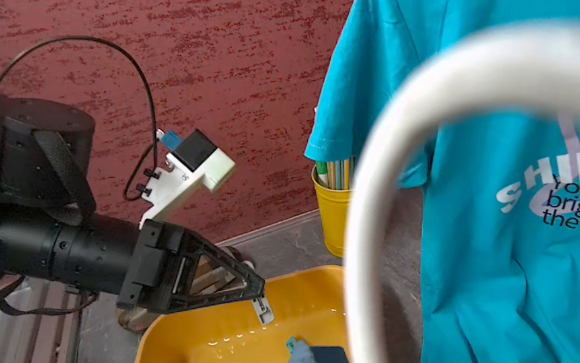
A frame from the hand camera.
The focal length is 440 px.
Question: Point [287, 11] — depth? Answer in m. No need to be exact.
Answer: It's 0.66 metres away.

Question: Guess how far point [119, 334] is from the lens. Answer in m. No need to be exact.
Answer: About 0.64 metres.

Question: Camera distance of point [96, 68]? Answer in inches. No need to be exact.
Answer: It's 26 inches away.

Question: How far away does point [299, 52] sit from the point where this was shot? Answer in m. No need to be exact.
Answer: 0.69 metres.

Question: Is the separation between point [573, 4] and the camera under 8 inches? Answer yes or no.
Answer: no

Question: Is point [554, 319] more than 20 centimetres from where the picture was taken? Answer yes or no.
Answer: yes

